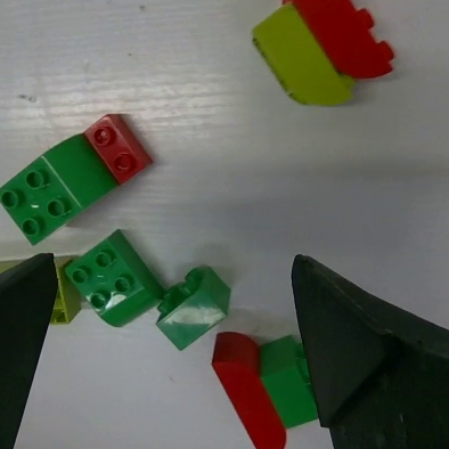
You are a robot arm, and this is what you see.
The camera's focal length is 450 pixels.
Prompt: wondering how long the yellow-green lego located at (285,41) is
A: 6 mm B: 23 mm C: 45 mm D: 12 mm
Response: C: 45 mm

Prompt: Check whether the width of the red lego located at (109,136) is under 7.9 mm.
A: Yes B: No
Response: B: No

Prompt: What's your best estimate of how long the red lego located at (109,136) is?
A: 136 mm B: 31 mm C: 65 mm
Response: B: 31 mm

